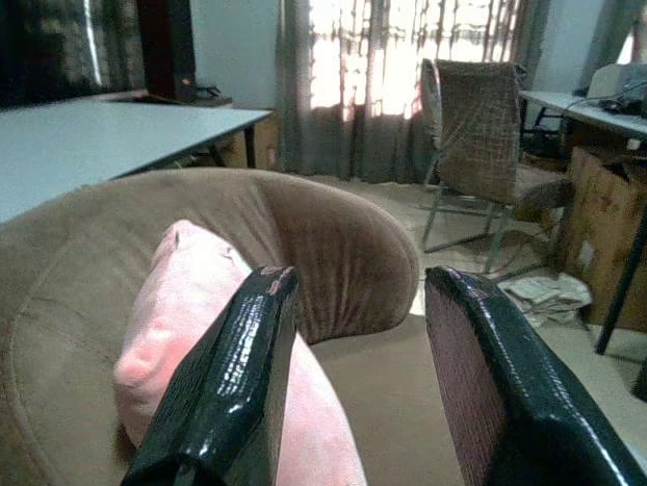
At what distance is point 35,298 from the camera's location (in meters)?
0.401

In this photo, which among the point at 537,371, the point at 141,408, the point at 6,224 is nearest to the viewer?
the point at 537,371

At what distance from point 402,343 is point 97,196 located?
0.593 meters

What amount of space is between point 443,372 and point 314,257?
72.5cm

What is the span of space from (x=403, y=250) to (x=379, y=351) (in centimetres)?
21.2

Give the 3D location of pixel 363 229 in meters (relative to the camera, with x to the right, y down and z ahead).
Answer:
(0.080, -0.027, 0.846)

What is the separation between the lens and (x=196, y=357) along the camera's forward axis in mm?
69

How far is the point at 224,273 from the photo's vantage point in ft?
1.368

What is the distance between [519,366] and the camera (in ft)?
0.207

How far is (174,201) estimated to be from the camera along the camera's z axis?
64.6 cm

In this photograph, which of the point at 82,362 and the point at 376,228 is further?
the point at 376,228

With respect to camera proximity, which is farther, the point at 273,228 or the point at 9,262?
the point at 273,228

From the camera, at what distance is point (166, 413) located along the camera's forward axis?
0.204ft

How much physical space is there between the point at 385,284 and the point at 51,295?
604 millimetres

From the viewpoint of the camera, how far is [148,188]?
630mm

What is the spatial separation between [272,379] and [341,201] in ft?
2.599

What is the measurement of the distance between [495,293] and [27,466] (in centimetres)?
33.1

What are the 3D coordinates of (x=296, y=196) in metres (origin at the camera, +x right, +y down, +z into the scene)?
(-0.051, -0.090, 0.822)

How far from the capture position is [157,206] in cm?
61.3

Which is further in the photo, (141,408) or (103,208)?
(103,208)

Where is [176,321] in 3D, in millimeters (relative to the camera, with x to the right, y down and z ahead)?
(-108, 58, 314)

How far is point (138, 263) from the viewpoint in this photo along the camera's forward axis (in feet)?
1.712

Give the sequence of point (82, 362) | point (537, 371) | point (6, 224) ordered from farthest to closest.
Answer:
point (6, 224), point (82, 362), point (537, 371)
